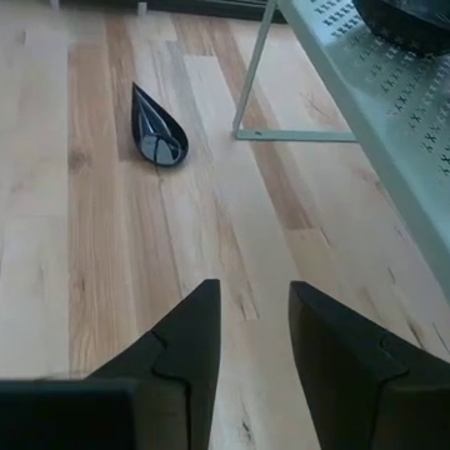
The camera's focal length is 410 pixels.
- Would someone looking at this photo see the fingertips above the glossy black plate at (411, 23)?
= no
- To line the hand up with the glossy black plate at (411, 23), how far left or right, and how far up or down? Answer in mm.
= right: 110 / up: 88
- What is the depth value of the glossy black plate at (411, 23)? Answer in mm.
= 253
